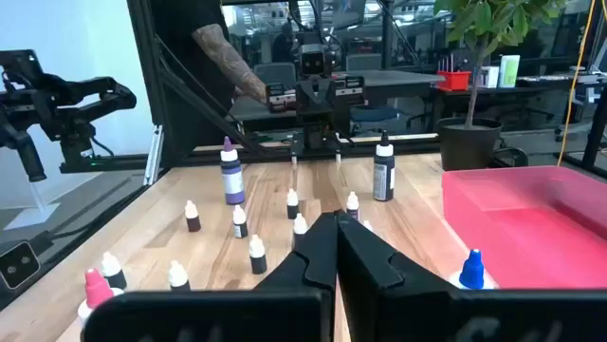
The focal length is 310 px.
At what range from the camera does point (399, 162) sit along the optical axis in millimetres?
695

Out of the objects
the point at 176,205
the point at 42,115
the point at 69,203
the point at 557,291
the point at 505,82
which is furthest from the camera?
the point at 505,82

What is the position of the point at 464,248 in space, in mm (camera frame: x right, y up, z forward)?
(198, -97, 388)

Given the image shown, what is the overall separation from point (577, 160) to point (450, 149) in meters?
3.229

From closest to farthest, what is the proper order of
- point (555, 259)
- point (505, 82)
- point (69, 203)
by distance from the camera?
point (555, 259)
point (69, 203)
point (505, 82)

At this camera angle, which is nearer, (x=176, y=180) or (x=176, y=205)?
(x=176, y=205)

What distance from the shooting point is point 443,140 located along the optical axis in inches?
24.37

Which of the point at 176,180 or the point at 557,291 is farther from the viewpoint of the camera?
the point at 176,180

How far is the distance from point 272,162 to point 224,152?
0.246 meters

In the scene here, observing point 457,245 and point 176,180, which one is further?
point 176,180

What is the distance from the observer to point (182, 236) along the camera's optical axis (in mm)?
450

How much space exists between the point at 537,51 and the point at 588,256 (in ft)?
10.782

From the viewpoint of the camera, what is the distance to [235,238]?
1.429 ft

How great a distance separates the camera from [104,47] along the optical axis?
1553 millimetres

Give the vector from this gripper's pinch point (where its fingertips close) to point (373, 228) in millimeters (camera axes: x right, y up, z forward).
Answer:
(83, -63, 335)

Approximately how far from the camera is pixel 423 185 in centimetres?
57.0

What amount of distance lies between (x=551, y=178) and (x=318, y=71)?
1.354 feet

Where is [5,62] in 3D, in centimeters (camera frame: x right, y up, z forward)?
(-65.8, 23.7, 66.1)

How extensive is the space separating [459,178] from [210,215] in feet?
1.296

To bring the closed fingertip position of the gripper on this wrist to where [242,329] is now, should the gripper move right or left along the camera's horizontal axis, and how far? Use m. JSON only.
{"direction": "left", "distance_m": 0.018}

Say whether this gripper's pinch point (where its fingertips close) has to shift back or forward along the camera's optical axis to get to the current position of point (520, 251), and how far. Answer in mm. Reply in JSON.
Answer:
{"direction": "forward", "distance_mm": 175}

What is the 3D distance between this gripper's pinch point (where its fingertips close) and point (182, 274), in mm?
278

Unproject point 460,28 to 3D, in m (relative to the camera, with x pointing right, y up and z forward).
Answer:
(0.255, 0.242, 0.512)

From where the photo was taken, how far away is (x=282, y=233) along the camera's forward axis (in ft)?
1.451

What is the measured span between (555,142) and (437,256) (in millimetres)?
3768

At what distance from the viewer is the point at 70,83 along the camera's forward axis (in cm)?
82.3

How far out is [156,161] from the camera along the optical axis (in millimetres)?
697
